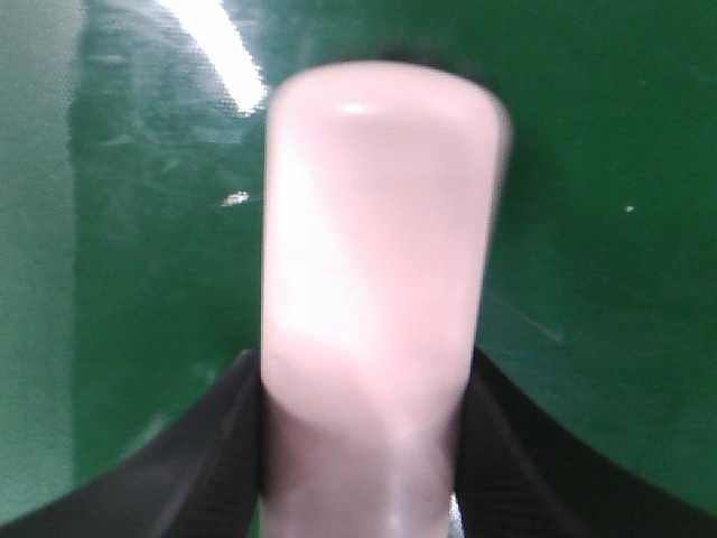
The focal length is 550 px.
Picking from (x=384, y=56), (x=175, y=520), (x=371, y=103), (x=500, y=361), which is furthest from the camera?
(x=500, y=361)

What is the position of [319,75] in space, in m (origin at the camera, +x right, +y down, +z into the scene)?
(-0.007, -0.031, 0.100)

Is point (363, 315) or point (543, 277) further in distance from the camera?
point (543, 277)

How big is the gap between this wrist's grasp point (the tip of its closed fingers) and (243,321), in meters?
0.053

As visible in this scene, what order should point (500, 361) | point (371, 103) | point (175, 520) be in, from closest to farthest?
1. point (175, 520)
2. point (371, 103)
3. point (500, 361)

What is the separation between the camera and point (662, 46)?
0.133m

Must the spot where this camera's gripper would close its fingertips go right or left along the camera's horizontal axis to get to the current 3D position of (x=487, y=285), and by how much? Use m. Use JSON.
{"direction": "right", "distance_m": 0.035}

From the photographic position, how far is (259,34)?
5.38 inches

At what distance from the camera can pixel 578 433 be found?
0.541 ft

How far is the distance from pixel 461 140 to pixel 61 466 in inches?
6.55

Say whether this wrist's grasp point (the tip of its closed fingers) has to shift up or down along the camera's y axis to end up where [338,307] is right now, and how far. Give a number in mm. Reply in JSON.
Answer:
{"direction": "up", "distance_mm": 20}

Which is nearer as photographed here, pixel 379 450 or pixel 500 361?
pixel 379 450

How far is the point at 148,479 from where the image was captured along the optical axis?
71 millimetres

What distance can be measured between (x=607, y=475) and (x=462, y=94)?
0.064 metres

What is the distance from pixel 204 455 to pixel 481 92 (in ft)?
0.250

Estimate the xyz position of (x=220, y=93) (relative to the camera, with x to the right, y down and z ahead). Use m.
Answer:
(-0.035, -0.040, 0.142)

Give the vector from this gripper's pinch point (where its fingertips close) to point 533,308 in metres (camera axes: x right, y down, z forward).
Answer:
(0.048, -0.014, 0.034)

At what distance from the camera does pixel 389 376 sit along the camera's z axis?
103mm

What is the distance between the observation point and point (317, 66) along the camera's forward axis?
0.138 metres

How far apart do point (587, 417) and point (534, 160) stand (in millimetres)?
78

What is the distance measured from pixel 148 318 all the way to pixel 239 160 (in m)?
0.055

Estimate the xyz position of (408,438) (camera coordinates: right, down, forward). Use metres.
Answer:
(0.009, 0.036, 0.106)

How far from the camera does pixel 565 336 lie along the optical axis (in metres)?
0.156

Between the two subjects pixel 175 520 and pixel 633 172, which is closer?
pixel 175 520

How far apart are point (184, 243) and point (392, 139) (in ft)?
0.271

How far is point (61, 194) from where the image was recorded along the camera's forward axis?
0.500 ft

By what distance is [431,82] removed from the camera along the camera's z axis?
0.320 feet
